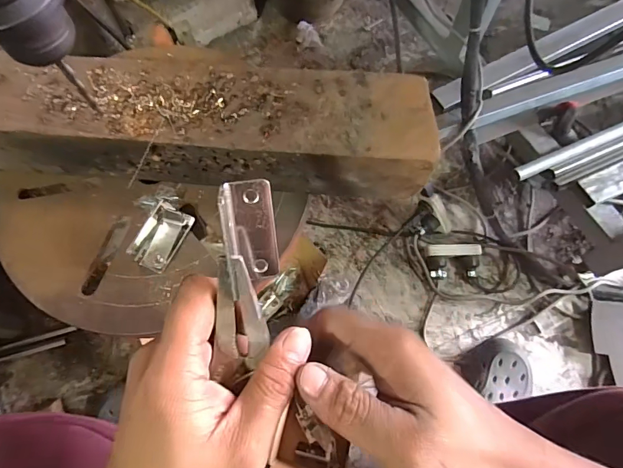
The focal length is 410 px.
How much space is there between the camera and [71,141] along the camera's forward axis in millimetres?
329

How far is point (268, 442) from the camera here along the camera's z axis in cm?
21.6

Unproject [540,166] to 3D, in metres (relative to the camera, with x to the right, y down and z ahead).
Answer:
(0.433, -0.130, 0.795)

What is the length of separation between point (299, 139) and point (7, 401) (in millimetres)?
887

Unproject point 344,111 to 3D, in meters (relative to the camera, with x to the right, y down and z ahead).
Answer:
(0.026, -0.100, 0.330)

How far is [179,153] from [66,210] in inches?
5.80

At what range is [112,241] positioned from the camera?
37.3 centimetres

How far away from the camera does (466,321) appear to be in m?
0.89

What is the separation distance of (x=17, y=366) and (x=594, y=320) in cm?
118.2

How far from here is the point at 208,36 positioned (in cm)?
108.8

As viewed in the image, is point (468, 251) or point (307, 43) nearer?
point (468, 251)

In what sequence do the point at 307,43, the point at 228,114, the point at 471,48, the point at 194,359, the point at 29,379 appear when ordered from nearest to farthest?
the point at 194,359 → the point at 228,114 → the point at 471,48 → the point at 29,379 → the point at 307,43

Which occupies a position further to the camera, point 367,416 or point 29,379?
point 29,379

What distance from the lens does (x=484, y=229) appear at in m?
0.94

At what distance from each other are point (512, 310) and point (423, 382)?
2.480 feet

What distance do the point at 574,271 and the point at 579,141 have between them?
0.27 metres

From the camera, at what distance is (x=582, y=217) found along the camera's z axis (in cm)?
81.6

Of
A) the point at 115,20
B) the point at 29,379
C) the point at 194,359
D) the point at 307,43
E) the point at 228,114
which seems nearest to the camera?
the point at 194,359

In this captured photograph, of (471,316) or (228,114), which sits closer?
(228,114)

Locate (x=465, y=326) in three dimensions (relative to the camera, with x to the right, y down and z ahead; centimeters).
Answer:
(32.0, 19.1, 88.7)

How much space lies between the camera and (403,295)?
0.92 meters

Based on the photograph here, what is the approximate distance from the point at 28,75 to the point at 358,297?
2.334 ft

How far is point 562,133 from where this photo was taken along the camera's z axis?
0.83 meters
